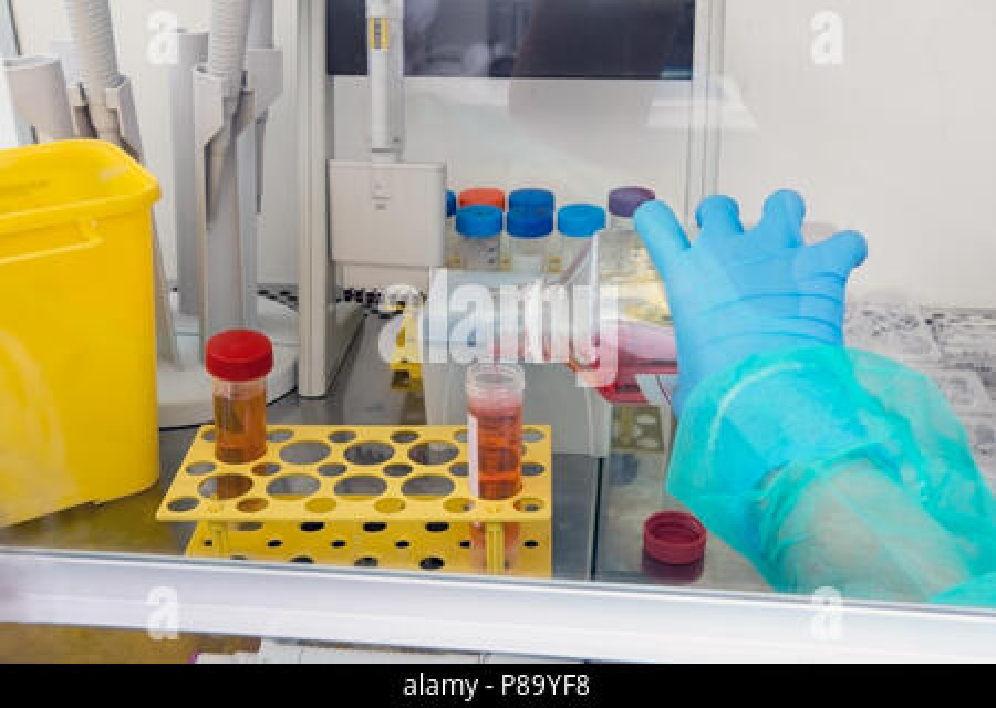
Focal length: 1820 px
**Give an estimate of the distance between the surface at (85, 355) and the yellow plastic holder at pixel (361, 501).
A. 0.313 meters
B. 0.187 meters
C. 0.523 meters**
B.

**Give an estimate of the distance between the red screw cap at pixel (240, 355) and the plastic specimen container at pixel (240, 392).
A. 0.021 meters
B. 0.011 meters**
A.

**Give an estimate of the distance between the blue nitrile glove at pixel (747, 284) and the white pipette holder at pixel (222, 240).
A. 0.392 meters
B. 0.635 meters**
A.

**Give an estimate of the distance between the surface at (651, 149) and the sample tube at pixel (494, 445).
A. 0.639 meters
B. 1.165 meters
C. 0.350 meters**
C.

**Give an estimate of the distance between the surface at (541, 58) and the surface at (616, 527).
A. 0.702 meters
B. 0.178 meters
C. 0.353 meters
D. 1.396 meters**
C.

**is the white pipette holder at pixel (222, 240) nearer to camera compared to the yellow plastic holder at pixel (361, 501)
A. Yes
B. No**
B.

